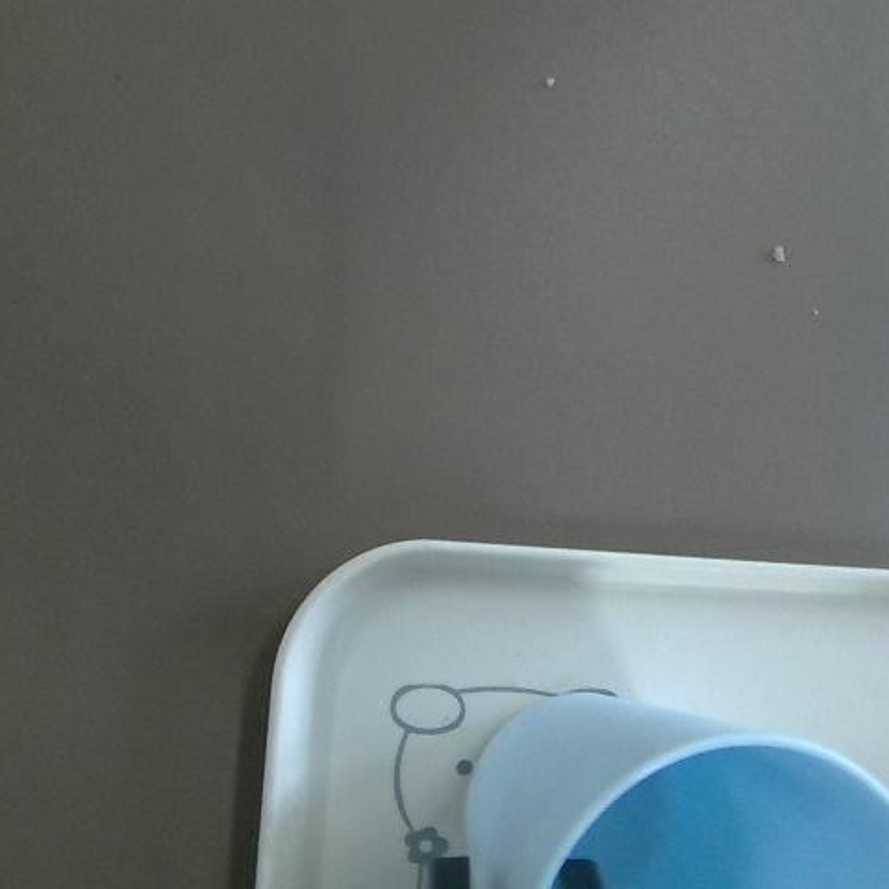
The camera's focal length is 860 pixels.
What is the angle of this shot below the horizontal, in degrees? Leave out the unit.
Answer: 78
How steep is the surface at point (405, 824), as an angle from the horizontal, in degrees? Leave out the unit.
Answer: 0
